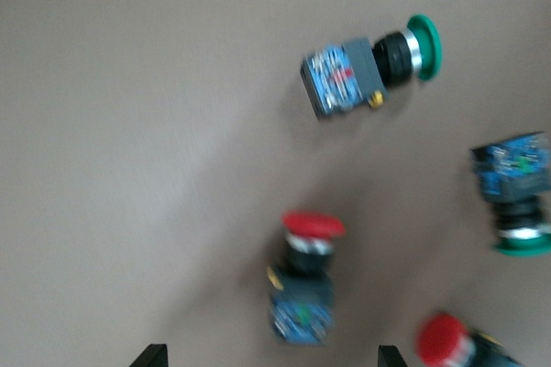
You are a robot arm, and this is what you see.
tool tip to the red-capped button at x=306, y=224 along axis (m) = 0.05
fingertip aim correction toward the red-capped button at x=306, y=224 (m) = right by 0.02, up by 0.05
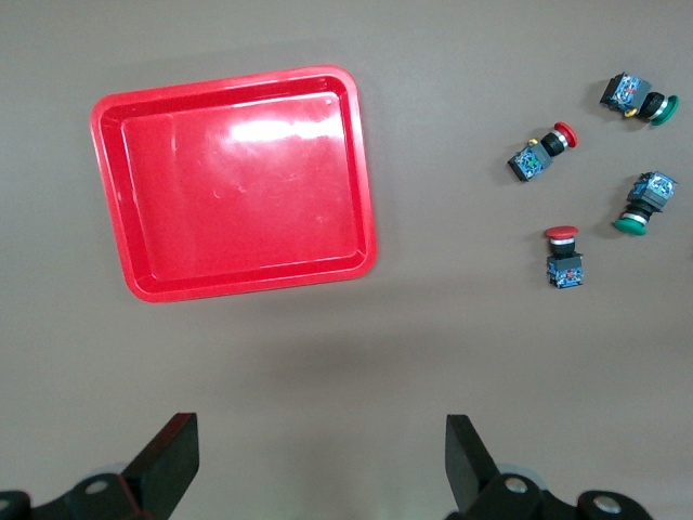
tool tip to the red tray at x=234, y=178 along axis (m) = 0.40
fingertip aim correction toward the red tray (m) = left by 0.14, up by 0.14
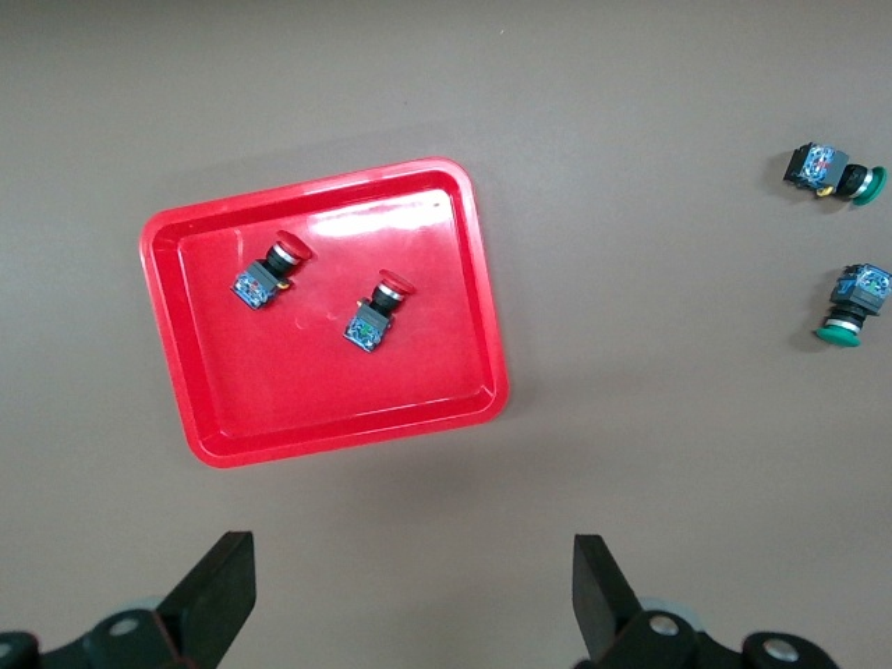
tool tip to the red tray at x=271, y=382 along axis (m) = 0.41
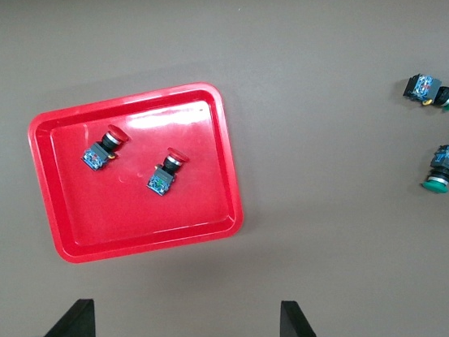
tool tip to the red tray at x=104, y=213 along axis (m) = 0.40
